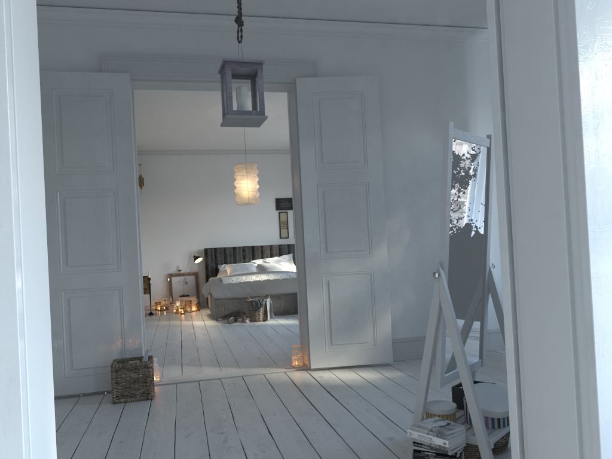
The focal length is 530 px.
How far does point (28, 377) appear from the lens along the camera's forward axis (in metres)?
1.07

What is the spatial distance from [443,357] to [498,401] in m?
0.30

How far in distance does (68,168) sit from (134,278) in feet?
3.04

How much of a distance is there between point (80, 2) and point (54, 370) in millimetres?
2625

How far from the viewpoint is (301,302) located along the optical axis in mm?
4445

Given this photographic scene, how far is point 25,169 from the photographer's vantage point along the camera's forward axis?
112cm

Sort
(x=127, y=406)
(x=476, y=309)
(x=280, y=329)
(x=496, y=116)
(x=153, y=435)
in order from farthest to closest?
(x=280, y=329) → (x=127, y=406) → (x=153, y=435) → (x=476, y=309) → (x=496, y=116)

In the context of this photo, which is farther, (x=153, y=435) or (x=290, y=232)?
(x=290, y=232)

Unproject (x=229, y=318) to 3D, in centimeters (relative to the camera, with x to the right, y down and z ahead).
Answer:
(-111, 115, 773)

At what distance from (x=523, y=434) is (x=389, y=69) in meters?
3.54

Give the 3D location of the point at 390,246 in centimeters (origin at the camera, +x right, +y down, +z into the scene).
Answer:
(71, 6, 447)

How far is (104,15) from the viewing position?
154 inches

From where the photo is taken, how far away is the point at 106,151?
3888mm

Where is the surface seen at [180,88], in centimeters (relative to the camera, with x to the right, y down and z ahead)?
(-101, -121, 425)

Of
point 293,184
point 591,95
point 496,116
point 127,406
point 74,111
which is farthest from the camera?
point 293,184

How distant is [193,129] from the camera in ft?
25.9

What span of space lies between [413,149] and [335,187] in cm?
82

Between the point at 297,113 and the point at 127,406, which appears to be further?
the point at 297,113

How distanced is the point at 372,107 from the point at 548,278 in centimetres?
308

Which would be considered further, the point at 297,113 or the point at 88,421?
the point at 297,113

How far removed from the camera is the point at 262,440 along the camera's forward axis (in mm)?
2757

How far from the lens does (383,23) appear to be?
440cm

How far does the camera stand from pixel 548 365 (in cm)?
146
